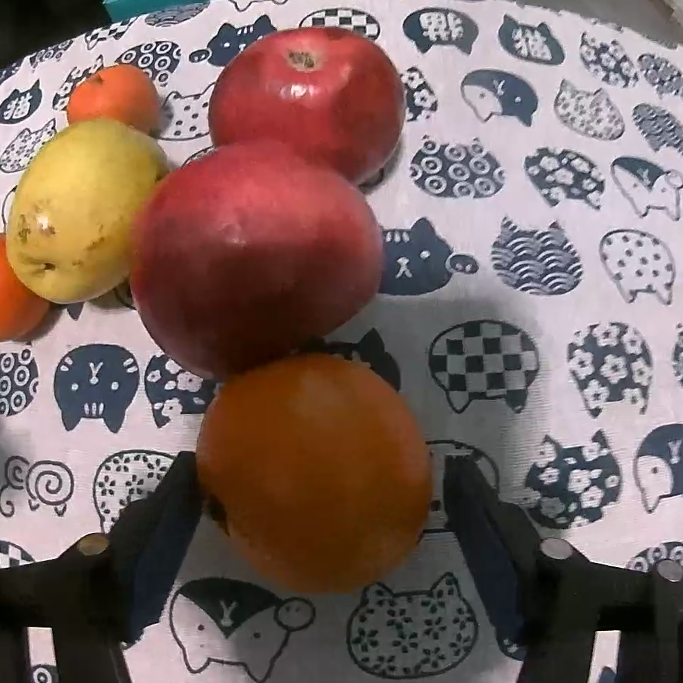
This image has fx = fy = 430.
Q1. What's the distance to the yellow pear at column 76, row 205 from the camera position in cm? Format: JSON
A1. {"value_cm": 11.0}

